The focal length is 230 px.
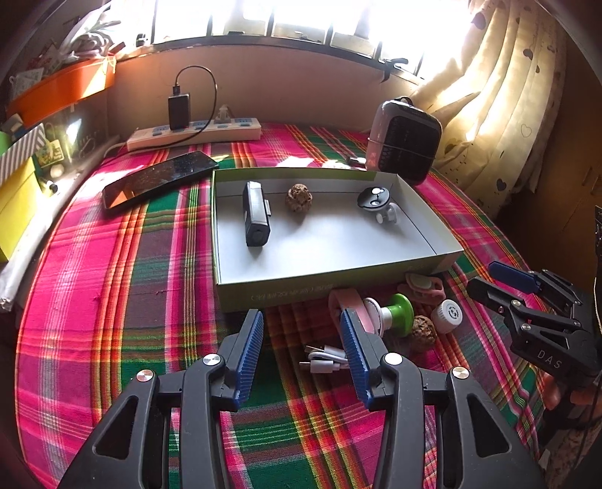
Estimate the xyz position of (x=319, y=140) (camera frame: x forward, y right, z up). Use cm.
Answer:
(43.1, 3.8, 23.4)

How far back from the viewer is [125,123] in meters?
0.368

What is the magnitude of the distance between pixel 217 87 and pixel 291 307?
1.668 ft

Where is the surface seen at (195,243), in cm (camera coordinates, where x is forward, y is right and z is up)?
(19.5, -9.6, 1.1)

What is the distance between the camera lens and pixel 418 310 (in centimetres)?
18.6

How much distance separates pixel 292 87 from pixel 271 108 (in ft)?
0.239

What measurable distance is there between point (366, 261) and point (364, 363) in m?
0.147

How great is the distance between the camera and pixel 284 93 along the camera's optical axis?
0.445 metres

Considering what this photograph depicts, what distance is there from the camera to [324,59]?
395 mm

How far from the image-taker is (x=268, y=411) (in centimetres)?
11.7

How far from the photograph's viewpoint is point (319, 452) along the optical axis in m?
0.102

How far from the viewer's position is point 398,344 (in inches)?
6.33

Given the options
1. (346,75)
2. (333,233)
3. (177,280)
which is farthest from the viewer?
(346,75)

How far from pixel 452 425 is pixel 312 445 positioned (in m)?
0.095

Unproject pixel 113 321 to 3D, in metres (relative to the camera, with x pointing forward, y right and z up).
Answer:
(0.129, -0.143, -0.050)

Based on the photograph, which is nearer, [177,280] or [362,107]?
[177,280]

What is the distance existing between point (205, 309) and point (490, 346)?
272 millimetres

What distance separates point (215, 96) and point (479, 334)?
62.7cm

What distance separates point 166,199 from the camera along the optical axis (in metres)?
0.229

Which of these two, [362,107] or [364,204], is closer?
[364,204]

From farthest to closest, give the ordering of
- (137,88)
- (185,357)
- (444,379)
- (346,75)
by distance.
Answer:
(346,75) → (137,88) → (185,357) → (444,379)

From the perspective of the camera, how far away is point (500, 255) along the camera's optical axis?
11.15 inches

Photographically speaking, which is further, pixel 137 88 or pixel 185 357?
pixel 137 88
